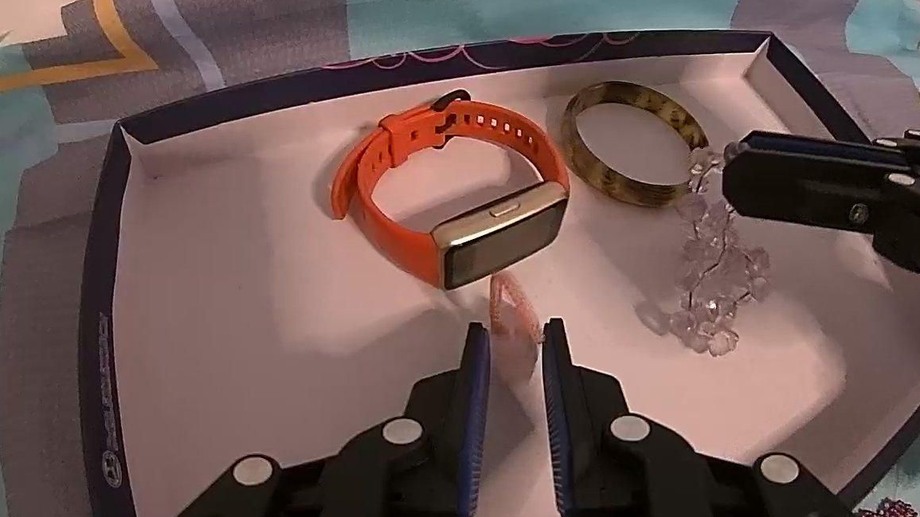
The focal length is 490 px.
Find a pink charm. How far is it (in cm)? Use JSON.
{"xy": [515, 324], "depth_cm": 13.2}
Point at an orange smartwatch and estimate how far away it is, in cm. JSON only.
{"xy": [498, 234], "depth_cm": 13.3}
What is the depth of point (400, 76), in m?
0.166
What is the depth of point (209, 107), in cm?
14.2
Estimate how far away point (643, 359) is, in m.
0.140
